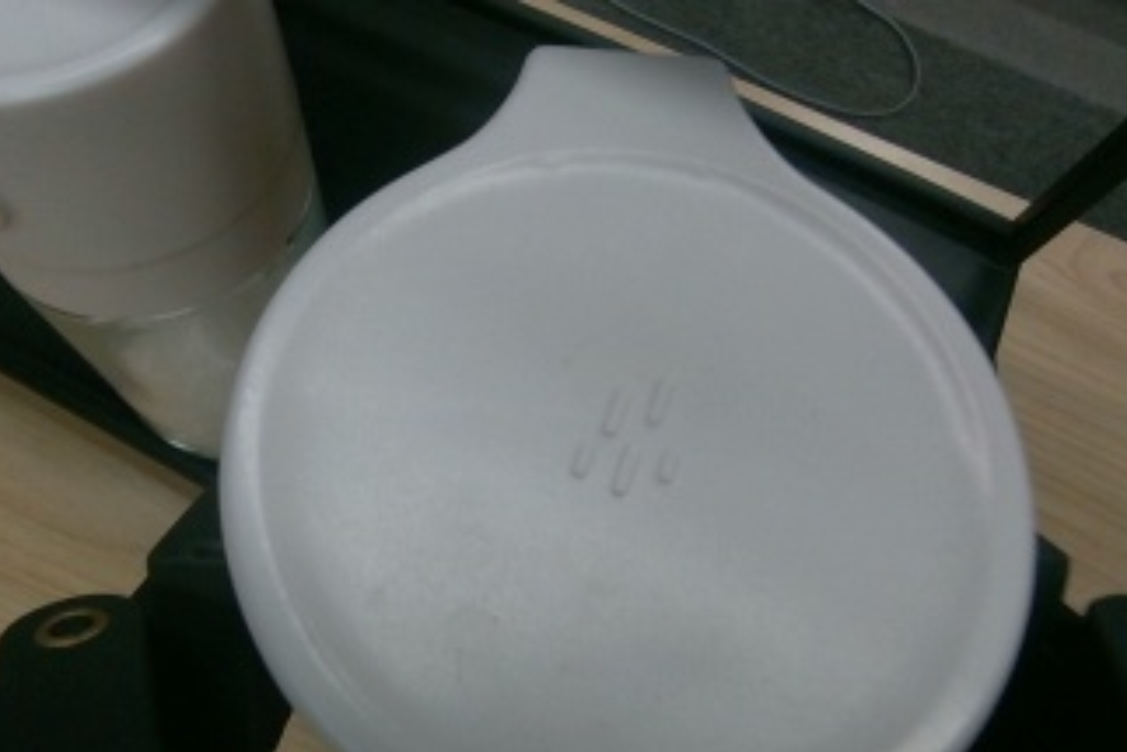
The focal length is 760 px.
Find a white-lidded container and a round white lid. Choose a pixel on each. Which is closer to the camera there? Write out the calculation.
White-lidded container: at (89, 120), depth ≈ 9.2 cm
Round white lid: at (624, 498), depth ≈ 6.9 cm
Comparison: 6.9 < 9.2
Answer: round white lid
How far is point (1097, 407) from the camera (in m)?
0.247
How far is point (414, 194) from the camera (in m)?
0.080
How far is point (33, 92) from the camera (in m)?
0.087
